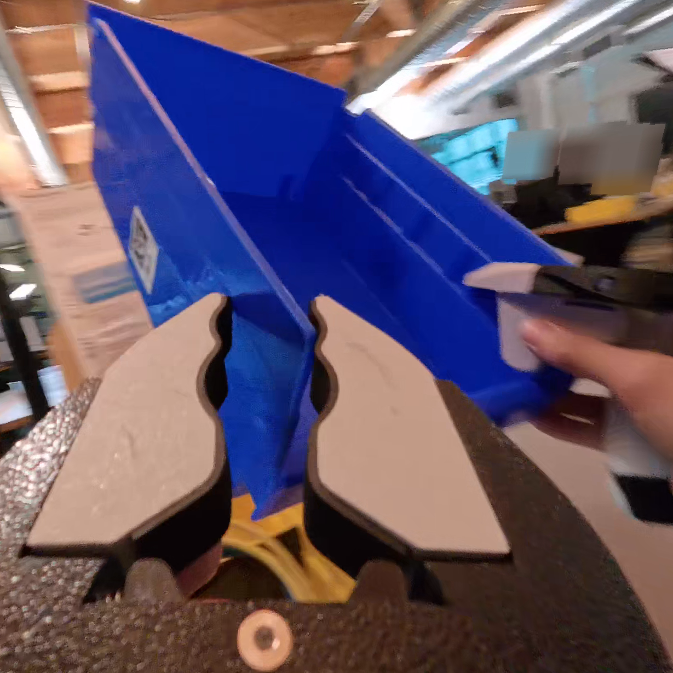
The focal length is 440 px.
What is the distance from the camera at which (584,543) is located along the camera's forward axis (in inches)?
2.73

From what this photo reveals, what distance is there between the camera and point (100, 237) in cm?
57.7

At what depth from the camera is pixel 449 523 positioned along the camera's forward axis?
0.225 feet

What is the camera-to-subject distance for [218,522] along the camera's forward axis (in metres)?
0.071

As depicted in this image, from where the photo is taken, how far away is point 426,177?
32.1 centimetres

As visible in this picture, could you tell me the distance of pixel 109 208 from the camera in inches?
10.14

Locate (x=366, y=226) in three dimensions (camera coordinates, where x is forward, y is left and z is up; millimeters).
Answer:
(354, -19, 86)

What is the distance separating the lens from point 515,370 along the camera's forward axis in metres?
0.281

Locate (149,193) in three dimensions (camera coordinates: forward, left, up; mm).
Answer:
(200, 91, 69)

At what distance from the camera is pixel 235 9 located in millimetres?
4214

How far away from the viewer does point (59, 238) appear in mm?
553

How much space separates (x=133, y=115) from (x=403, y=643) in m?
0.233

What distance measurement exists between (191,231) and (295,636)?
0.152 m

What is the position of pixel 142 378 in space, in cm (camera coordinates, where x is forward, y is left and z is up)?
(8.7, 4.1, -0.9)
